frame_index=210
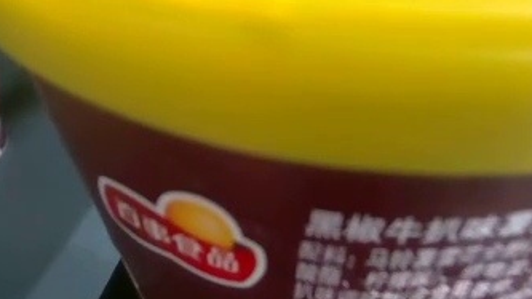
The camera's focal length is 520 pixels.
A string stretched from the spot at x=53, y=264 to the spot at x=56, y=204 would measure 0.041 metres.
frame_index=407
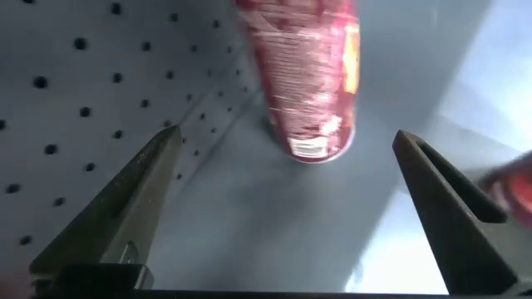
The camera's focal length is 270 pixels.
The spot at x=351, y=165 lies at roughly 0.217 metres from the camera.
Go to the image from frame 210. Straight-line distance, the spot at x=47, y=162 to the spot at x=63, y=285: 0.087 metres.
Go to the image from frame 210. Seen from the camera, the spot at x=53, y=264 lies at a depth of 0.275 metres.
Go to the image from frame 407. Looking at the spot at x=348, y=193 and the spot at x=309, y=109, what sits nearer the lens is the spot at x=309, y=109.
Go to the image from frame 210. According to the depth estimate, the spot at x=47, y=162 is 0.320 metres from the camera.
